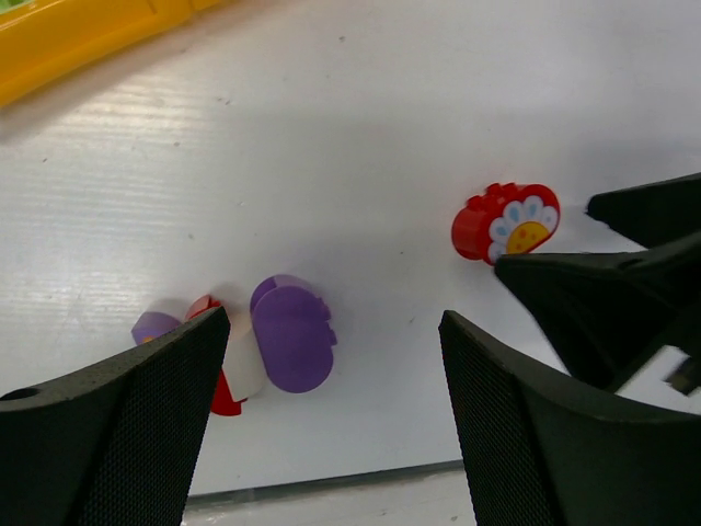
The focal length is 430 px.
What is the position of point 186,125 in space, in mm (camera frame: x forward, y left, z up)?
(232, 88, 76)

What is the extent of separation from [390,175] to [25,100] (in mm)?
197

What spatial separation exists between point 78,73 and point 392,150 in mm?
174

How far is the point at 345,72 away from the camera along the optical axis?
25.0 cm

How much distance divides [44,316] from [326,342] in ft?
0.51

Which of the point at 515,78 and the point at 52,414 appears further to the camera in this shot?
the point at 515,78

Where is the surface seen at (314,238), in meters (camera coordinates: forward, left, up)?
(0.261, 0.021, 0.017)

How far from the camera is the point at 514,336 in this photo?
1.025 feet

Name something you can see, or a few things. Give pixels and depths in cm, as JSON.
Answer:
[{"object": "rounded purple brick", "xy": [292, 346], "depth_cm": 23.6}]

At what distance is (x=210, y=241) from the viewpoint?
24.6 centimetres

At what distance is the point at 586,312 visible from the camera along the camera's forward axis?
0.18 meters

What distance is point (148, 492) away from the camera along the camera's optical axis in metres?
0.09

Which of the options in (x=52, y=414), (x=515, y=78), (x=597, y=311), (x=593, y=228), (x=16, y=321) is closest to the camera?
(x=52, y=414)

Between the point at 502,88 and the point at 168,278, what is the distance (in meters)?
0.24

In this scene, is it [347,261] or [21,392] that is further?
[347,261]

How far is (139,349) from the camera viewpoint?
10.5 cm

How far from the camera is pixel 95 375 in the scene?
0.284 ft

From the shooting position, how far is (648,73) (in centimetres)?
30.5
